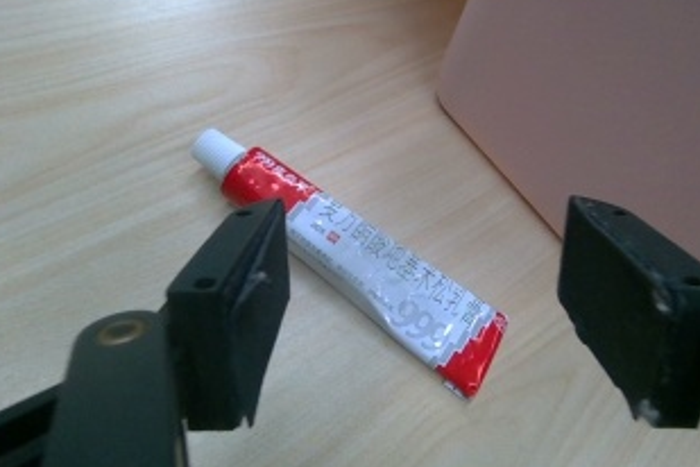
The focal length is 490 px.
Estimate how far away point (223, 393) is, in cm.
7.0
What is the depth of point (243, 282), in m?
0.076
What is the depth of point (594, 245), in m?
0.088
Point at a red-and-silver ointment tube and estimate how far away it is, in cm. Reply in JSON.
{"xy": [433, 316], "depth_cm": 16.7}
